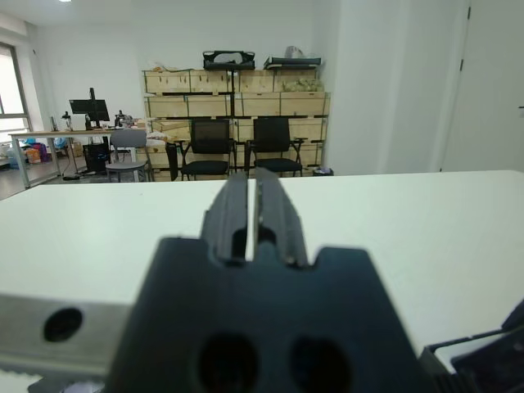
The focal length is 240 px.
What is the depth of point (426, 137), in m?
2.383
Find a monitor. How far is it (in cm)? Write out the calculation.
Pixel: (88, 106)
Opposite edges: (72, 110), (106, 110)
Apparent size = 106 − 72 = 34 px
True size ≈ 43.1 cm
Depth = focal length × true size ÷ apparent size = 240 × 43.1 ÷ 34 = 304.2 cm
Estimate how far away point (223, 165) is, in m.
2.700
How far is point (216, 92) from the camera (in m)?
3.073
